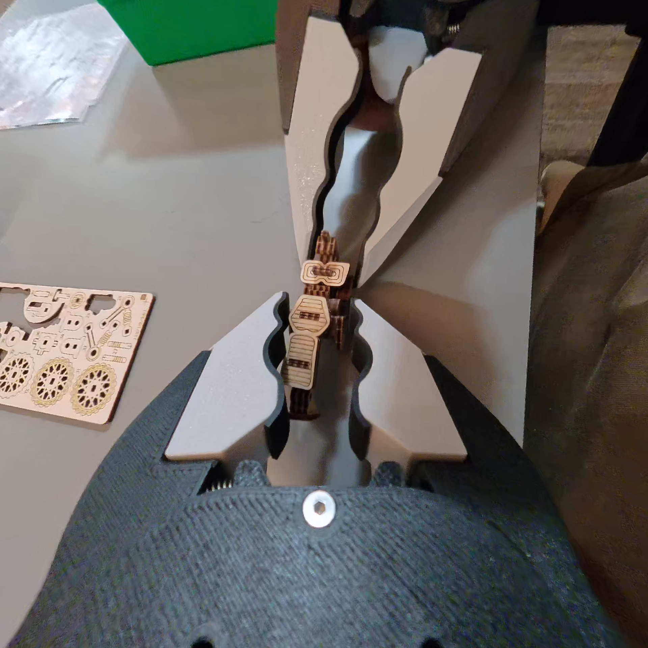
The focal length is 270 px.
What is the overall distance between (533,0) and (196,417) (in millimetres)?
173

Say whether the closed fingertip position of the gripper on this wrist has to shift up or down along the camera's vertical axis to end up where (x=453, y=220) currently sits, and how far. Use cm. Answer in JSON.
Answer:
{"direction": "up", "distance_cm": 5.1}

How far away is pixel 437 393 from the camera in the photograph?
79mm

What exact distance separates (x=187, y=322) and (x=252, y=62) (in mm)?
270

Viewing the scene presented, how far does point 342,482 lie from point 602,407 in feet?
0.375

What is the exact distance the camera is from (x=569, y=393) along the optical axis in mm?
119

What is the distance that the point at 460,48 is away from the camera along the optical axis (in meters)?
0.102

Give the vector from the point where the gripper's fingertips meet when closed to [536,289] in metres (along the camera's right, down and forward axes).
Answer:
(0.126, -0.006, 0.009)

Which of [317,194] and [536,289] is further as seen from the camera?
[536,289]

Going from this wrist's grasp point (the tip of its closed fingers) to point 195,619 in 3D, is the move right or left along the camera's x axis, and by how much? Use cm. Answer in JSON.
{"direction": "left", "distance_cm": 1.8}

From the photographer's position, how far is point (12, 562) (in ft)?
0.510

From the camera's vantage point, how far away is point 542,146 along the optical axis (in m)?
0.985

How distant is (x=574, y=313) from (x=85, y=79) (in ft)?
1.715

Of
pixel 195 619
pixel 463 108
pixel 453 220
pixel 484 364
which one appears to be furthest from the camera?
pixel 453 220

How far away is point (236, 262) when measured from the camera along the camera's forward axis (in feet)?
0.638

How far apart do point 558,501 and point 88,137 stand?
1.519 ft

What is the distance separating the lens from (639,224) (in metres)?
0.130

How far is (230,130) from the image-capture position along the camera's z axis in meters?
0.242

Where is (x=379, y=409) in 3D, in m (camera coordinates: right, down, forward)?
(0.015, 0.023, 0.074)

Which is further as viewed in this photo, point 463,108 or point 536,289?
point 536,289

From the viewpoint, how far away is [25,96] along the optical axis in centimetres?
33.2

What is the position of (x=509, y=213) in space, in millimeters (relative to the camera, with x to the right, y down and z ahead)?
(114, -68, 167)

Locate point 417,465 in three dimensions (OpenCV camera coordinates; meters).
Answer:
(0.022, 0.033, 0.063)

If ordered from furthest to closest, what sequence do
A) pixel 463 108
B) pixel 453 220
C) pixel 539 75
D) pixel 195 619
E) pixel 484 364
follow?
pixel 539 75, pixel 453 220, pixel 484 364, pixel 463 108, pixel 195 619

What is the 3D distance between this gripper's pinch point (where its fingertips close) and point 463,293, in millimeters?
81

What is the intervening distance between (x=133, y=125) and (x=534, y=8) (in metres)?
0.330

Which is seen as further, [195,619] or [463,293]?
[463,293]
